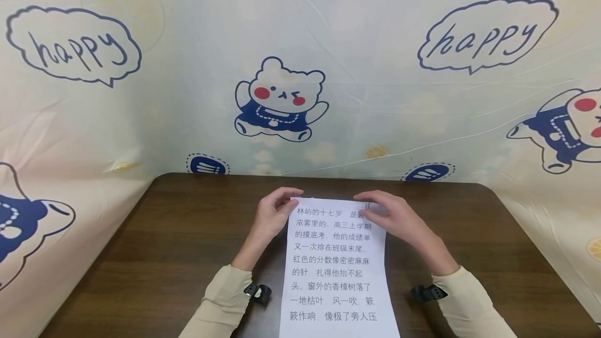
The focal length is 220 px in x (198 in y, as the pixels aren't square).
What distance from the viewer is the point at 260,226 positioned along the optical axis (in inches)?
15.65

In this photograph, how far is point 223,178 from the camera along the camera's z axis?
2.217ft

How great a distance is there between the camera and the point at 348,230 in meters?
0.47

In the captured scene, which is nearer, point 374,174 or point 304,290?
point 304,290

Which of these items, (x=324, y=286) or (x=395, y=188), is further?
(x=395, y=188)

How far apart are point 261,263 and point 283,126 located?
34.3cm

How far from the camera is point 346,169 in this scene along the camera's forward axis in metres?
0.63

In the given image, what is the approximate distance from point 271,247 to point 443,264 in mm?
359

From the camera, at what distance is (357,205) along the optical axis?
18.85 inches

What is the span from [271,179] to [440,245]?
0.48 meters

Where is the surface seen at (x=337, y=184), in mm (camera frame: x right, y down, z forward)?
(89, 57, 692)

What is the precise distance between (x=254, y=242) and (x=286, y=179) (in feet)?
1.10

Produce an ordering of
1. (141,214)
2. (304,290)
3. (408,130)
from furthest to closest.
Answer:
1. (141,214)
2. (408,130)
3. (304,290)

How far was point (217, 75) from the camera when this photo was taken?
402 mm

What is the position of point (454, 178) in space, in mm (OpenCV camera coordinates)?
(436, 34, 662)

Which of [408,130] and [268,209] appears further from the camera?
[408,130]

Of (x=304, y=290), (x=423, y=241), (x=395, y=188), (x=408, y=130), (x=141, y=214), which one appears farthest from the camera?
(x=395, y=188)

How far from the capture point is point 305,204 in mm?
474

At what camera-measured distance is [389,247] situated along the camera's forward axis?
0.51m

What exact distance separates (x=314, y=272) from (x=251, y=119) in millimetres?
379

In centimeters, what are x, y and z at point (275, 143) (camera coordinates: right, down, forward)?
(-8.3, -6.9, 54.2)

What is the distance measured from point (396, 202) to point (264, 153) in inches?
13.68

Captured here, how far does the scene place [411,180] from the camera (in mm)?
686
